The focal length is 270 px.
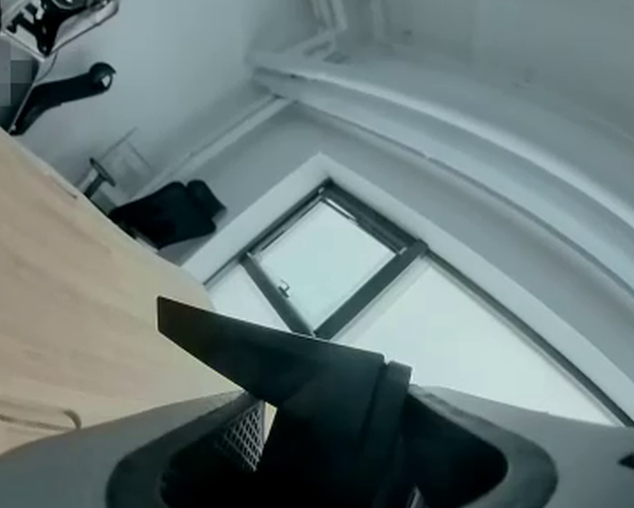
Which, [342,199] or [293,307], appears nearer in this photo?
[293,307]

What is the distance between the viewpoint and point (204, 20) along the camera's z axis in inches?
65.45

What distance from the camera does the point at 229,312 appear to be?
181.5 cm

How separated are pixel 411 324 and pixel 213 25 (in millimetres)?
2672

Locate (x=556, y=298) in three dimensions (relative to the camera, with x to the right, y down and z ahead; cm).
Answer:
(109.4, 20.0, 96.6)

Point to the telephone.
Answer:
(284,370)

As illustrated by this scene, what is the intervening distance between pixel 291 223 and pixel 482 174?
1.349 meters

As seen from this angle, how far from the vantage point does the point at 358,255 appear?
175.4 centimetres

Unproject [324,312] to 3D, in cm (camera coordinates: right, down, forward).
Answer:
(4.9, 36.3, 163.6)

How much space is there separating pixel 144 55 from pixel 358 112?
66.33 inches

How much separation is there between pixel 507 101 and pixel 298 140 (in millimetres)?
1576

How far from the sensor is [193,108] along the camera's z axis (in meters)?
2.082

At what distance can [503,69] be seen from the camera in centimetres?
157.0

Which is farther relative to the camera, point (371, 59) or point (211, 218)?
point (371, 59)

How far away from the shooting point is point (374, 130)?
1.507 m

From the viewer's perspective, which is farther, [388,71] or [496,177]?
[388,71]

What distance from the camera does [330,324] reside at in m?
1.503

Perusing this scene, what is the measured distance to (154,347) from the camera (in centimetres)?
52.7
